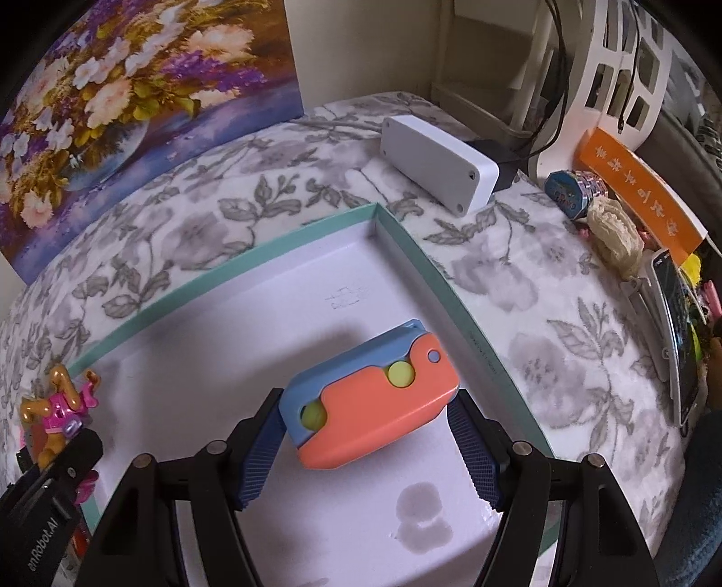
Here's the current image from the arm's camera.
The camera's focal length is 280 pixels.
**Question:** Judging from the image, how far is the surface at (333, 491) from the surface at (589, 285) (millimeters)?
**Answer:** Approx. 252 mm

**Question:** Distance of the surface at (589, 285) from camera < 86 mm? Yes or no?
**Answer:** No

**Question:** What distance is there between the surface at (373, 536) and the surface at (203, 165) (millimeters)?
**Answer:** Approx. 391 mm

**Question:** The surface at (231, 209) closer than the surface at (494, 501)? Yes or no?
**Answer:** No

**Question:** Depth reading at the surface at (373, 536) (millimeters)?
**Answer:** Approx. 115 mm

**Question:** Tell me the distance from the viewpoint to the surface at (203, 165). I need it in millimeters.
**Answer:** Approx. 258 mm

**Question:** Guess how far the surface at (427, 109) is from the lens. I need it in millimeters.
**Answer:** Approx. 310 mm

